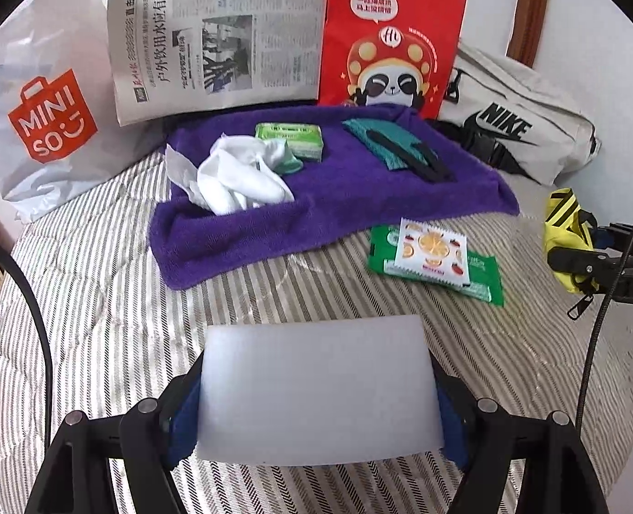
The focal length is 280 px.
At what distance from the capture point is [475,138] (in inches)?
15.23

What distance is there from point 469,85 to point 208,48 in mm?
406

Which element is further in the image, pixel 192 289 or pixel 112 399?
pixel 192 289

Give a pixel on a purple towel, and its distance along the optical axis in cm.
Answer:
(322,217), 19.7 cm

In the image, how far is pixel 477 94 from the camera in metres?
0.363

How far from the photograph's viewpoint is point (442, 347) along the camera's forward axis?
170 millimetres

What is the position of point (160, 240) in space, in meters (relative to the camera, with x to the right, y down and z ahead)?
(-0.100, -0.012, 0.162)

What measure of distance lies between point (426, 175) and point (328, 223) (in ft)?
0.533

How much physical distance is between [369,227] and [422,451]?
0.181m

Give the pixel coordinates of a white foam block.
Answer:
[316,381]

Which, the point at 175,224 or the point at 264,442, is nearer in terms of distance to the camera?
the point at 264,442

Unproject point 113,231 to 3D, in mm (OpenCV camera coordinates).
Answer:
(-192, -27, 216)

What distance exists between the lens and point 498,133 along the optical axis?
37.6 centimetres

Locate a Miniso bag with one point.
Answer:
(42, 124)

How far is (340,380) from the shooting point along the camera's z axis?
0.090 m

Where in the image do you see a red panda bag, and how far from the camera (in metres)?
(389, 37), 0.304 metres

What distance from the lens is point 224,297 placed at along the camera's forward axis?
0.183 metres

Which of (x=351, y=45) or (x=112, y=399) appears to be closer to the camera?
(x=112, y=399)

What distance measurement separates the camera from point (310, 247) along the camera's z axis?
204 millimetres

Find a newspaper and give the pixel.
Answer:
(215, 46)

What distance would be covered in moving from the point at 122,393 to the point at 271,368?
0.386ft

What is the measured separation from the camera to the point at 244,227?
0.612 feet

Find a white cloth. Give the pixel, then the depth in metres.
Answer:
(238, 180), 0.192 metres
